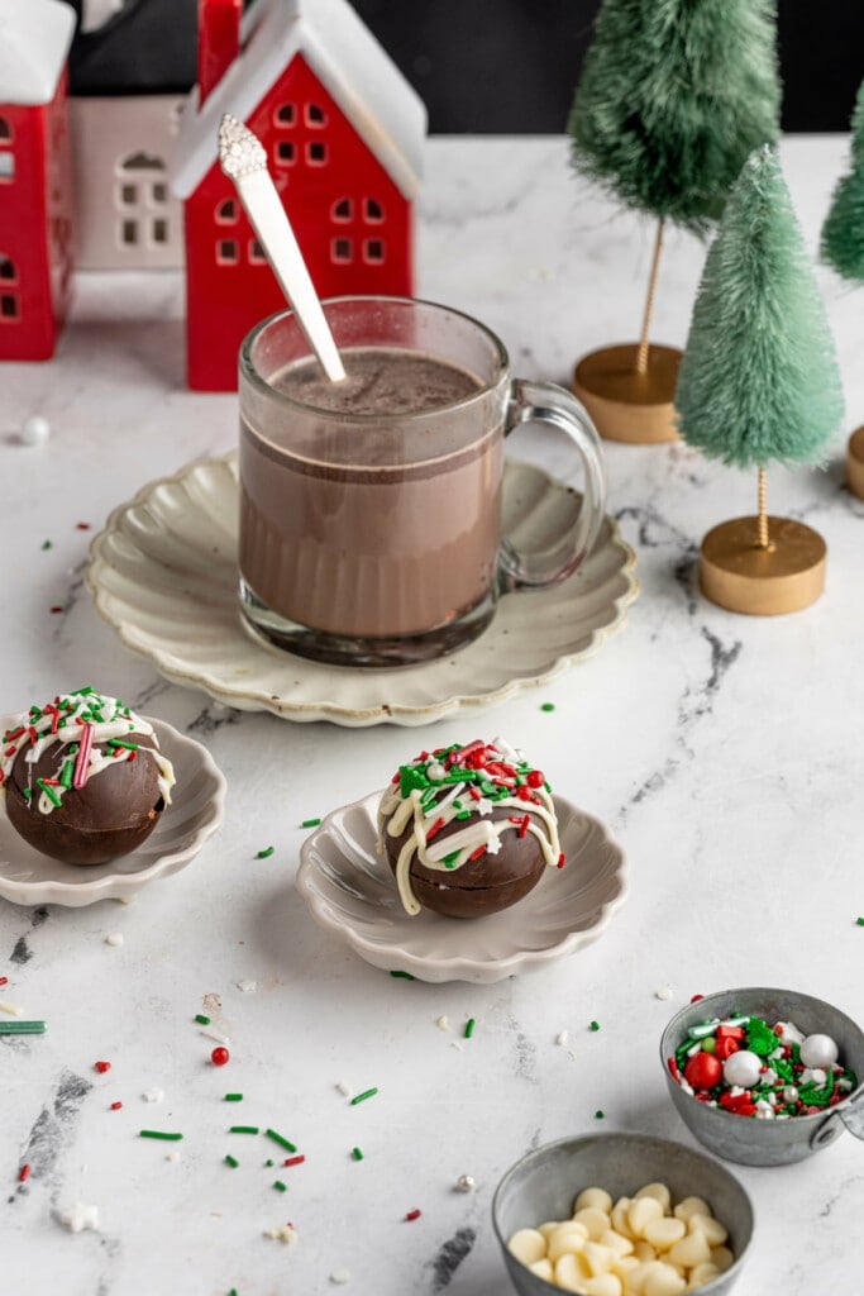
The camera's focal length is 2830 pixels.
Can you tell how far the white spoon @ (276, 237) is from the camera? 85.1 cm
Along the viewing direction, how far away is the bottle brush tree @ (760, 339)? 87.4 cm
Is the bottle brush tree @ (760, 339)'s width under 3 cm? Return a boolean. false
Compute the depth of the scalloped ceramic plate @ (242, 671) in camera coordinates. 86.3 cm
